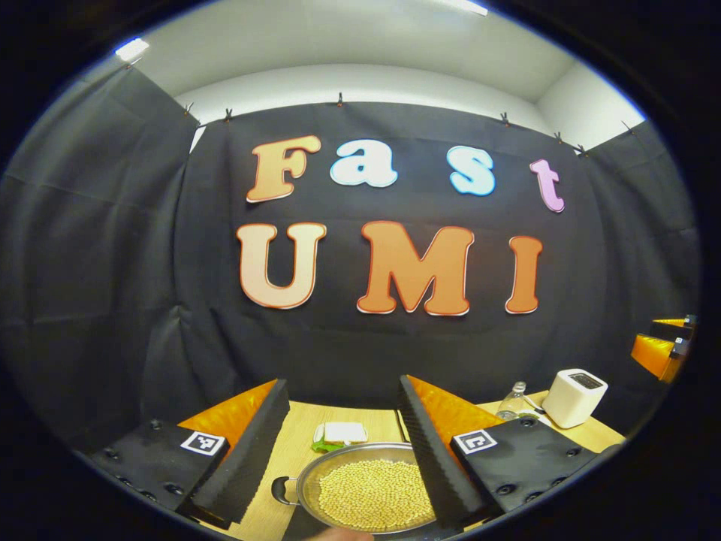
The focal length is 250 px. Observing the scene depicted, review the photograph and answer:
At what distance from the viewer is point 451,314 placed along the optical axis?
71.1cm

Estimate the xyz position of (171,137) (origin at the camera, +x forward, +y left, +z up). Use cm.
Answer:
(58.3, 73.3, 61.6)

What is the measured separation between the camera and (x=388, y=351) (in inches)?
28.91

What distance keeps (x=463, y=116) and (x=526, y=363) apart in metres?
1.166

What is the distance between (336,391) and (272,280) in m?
0.502

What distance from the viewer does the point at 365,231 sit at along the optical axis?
0.708m

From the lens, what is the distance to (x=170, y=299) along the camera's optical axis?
0.651m

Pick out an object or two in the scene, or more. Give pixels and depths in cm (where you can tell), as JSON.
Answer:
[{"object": "wooden table", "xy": [299, 451], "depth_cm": 43.9}, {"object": "clear plastic bottle", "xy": [514, 403]}, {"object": "white box-shaped appliance", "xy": [574, 396]}]

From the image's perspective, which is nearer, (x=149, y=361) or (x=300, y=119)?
(x=149, y=361)

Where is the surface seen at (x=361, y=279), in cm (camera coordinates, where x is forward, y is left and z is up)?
(72.0, -0.4, -3.2)

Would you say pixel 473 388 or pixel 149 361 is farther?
pixel 473 388

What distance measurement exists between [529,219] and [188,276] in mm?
1266

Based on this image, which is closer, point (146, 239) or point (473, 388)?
point (146, 239)

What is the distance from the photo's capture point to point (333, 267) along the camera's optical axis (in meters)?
0.723

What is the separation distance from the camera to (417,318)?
2.350 feet

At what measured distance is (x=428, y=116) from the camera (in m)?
0.776

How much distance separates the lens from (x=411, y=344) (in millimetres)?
729

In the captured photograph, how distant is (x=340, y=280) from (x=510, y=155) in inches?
35.04
